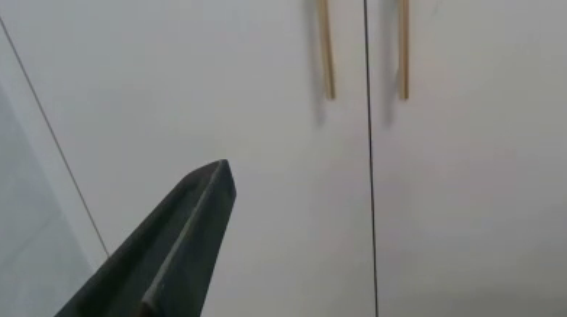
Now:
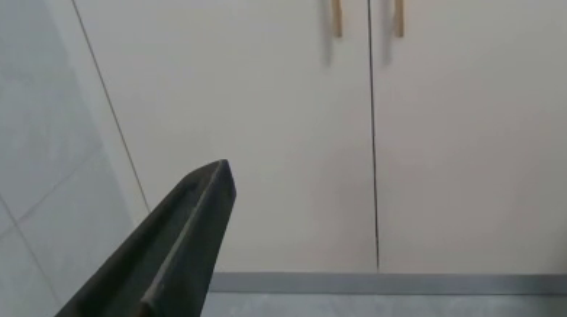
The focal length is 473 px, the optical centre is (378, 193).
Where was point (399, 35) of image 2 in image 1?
[403, 97]
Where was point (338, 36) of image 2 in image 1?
[331, 98]
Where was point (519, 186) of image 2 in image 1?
[539, 253]
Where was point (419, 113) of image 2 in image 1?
[426, 178]
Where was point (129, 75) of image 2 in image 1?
[87, 135]
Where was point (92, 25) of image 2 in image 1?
[39, 79]
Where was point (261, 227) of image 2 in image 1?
[246, 293]
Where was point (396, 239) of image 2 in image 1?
[398, 306]
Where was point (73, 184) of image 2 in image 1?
[22, 261]
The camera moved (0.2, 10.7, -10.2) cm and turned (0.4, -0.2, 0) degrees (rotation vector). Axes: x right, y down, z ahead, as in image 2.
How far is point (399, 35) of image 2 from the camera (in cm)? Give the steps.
Match in image 1: (403, 97)
Lens distortion: small
Without the rotation = (403, 97) rotated by (-0.4, 0.2, 0) degrees = (405, 100)
Disparity in y = 100 - 35 = 65 px
Pixels from centre = 100 - 193 = -93 px
Depth = (focal length * move down - pixels from centre * move ahead) / disparity = (473 * 10.7 - (-93) * (-10.2)) / 65 = (5061.1 - 948.6) / 65 = 4112.5 / 65 = 63.3 cm
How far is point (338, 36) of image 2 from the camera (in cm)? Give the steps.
Match in image 1: (331, 98)
Lens distortion: small
Without the rotation = (331, 98) rotated by (-0.4, 0.2, 0) degrees = (333, 101)
Disparity in y = 101 - 36 = 65 px
Pixels from centre = 101 - 193 = -92 px
Depth = (focal length * move down - pixels from centre * move ahead) / disparity = (473 * 10.7 - (-92) * (-10.2)) / 65 = (5061.1 - 938.4) / 65 = 4122.7 / 65 = 63.4 cm
